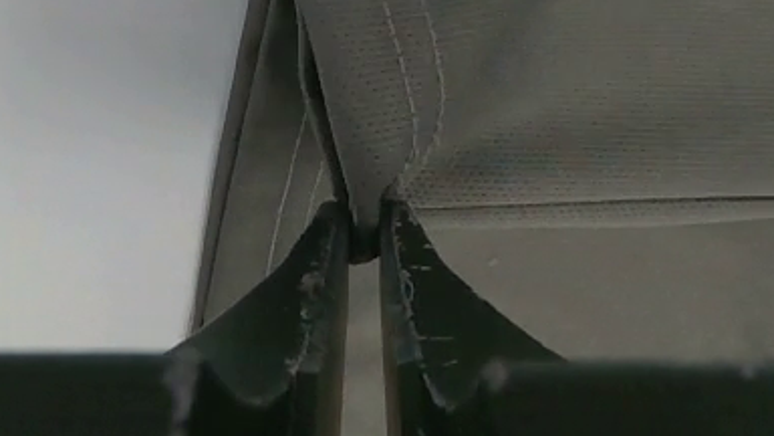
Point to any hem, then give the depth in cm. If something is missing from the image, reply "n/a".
(383, 69), 13.6 cm
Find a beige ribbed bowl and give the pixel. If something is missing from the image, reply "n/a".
n/a
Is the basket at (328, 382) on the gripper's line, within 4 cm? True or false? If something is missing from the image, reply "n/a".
n/a
